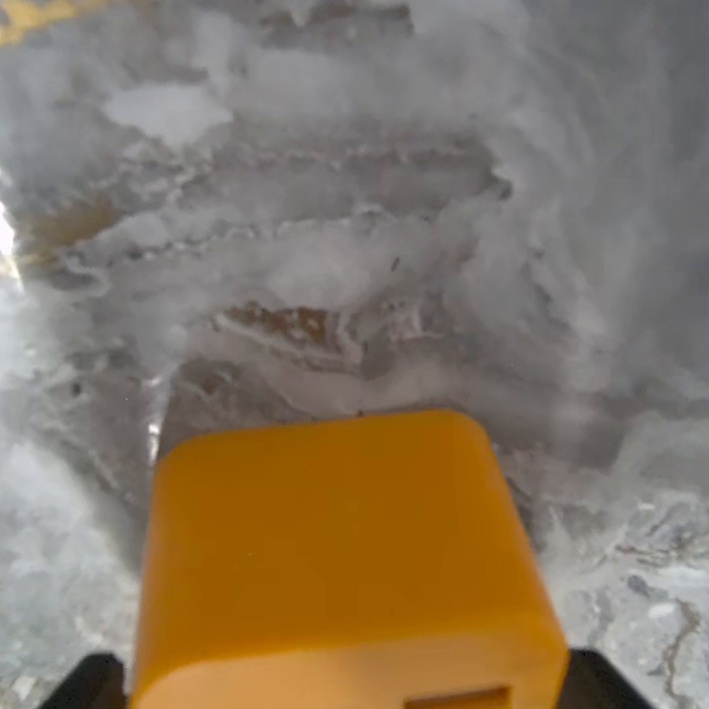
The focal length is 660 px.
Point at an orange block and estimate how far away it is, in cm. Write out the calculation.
Pixel: (349, 637)
Endpoints: (135, 679), (561, 679)
Apparent size = 561 − 135 = 426 px
Physical size ≈ 4.7 cm
Distance = focal length × physical size / apparent size = 660 × 4.7 / 426 = 7.3 cm
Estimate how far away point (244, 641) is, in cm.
6.7
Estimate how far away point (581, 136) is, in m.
0.08
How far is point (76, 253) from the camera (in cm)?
7.5
